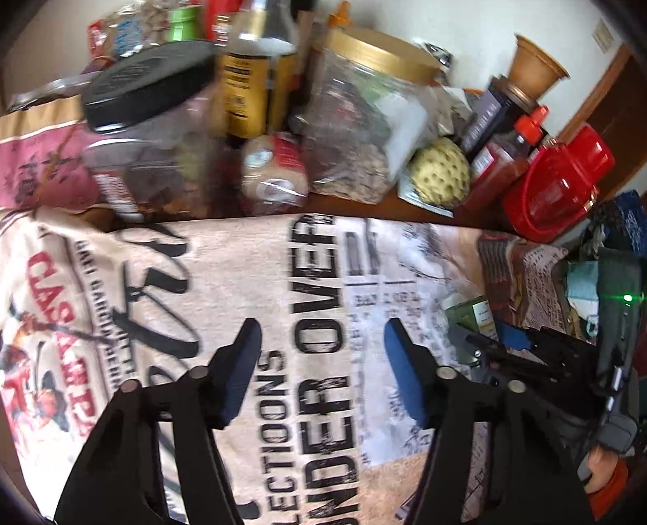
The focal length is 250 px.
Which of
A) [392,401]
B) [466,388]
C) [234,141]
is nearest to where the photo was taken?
[466,388]

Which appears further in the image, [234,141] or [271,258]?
[234,141]

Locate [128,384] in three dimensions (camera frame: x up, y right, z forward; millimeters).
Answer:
(-43, -69, 62)

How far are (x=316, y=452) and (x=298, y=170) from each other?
8.87 inches

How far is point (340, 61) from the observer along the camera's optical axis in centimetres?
13.5

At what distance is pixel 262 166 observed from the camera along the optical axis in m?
0.192

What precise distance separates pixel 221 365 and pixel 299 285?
0.413ft

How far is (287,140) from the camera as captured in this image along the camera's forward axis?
0.207 m

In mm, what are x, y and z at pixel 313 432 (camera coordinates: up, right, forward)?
(-125, -7, 156)

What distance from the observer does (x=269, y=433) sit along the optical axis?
15.0 cm

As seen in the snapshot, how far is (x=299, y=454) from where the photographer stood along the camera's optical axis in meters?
0.146

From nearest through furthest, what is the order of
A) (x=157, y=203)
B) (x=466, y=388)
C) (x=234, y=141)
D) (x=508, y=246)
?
(x=466, y=388)
(x=157, y=203)
(x=234, y=141)
(x=508, y=246)

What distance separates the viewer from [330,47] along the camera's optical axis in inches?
5.32

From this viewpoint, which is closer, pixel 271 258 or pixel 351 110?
pixel 351 110

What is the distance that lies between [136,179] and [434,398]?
0.191 m

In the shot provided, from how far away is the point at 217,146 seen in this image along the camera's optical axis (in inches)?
7.27

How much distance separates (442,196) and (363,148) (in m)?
0.103

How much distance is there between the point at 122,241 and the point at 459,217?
352mm

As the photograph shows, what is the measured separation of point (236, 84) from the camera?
178 mm

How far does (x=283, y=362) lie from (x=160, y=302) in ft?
0.362

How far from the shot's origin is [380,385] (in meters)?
0.181

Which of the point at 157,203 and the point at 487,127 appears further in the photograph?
the point at 487,127

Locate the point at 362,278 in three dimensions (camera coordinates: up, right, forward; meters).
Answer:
(-0.014, 0.034, 0.219)
